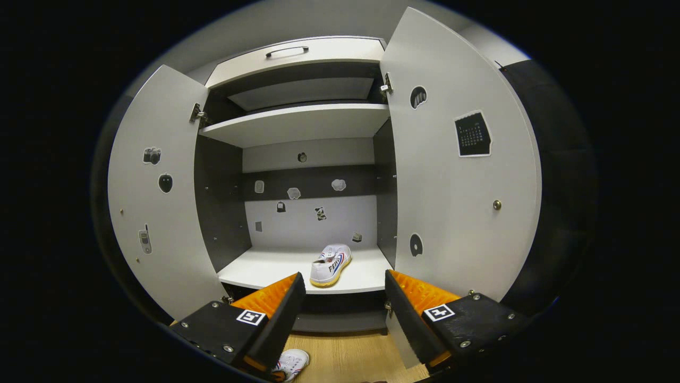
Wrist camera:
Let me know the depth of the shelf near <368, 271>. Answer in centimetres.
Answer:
I'd estimate 42.4 cm.
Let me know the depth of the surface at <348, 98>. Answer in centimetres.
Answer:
I'd estimate 53.5 cm.
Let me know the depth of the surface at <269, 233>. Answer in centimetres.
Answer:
I'd estimate 61.5 cm.
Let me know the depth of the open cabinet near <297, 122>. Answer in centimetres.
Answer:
I'd estimate 38.3 cm.
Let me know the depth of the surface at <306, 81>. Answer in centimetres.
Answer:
I'd estimate 38.8 cm.
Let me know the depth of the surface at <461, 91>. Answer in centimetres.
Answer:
I'd estimate 9.4 cm.
